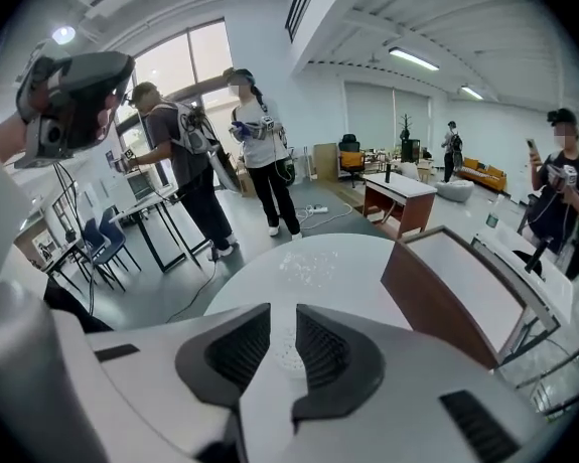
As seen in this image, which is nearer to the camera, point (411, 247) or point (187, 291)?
point (411, 247)

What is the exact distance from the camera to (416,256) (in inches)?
6.89

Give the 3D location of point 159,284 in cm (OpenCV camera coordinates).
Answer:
(-137.0, 56.3, 125.6)

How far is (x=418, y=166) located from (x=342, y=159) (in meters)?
2.224

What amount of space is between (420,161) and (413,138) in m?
0.759

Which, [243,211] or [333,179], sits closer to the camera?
[243,211]

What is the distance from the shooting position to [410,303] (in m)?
0.177

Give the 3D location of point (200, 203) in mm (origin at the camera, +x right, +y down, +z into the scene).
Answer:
(-753, -236, 1168)

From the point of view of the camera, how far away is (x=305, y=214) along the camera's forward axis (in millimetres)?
1983

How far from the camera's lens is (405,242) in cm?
20.0

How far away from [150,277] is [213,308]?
6.168 ft

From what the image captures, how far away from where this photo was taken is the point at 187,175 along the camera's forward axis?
0.977 meters

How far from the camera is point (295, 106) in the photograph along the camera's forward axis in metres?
2.896

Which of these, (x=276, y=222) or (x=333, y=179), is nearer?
(x=276, y=222)

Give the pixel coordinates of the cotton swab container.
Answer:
[286, 357]

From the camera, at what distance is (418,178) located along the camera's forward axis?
2471mm

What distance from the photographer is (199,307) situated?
3.365 feet

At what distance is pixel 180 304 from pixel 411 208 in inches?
82.27
